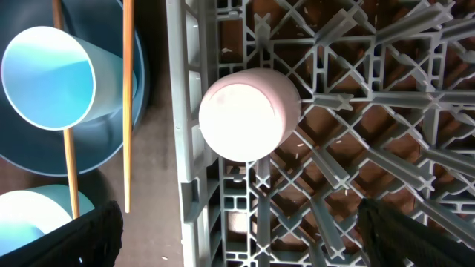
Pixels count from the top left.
How far must the arm move sideways so the gripper is aligned with the pale pink cup? Use cm. Just the number. Positive means right.
+0.8

5 centimeters forward along the gripper axis — would that still leave it short of the pale pink cup?
Yes

